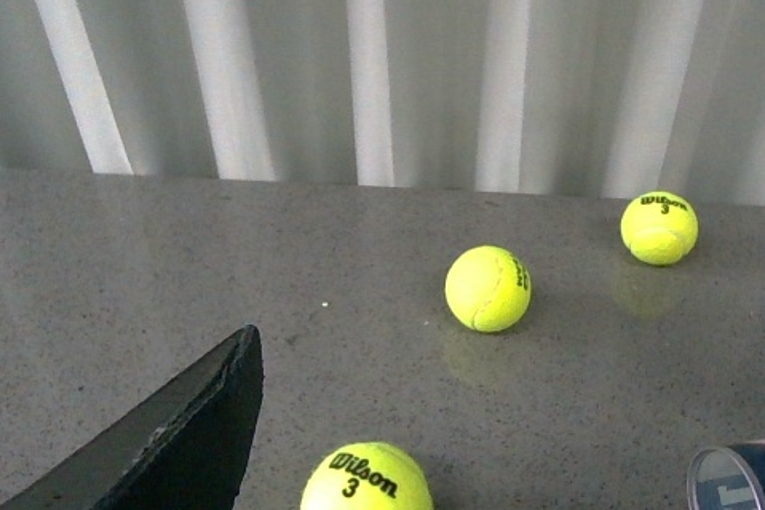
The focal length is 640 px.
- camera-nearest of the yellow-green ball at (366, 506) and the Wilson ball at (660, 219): the yellow-green ball
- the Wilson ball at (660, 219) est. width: 6.8 cm
